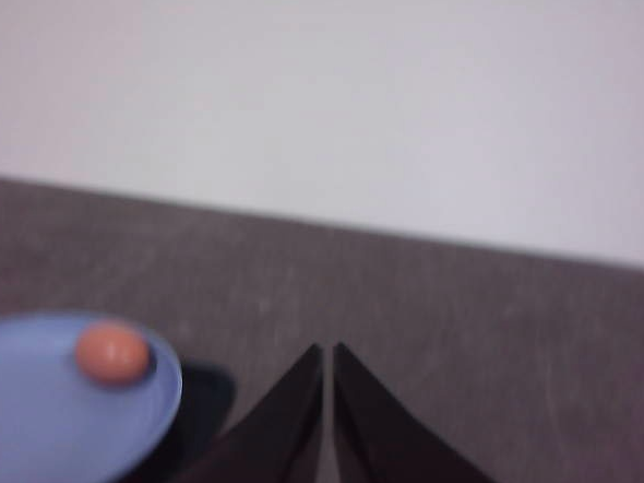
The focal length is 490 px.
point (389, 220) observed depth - 0.76 m
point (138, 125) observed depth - 0.73 m
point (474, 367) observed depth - 0.47 m
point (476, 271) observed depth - 0.67 m
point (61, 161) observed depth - 0.76 m
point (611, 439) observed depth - 0.40 m
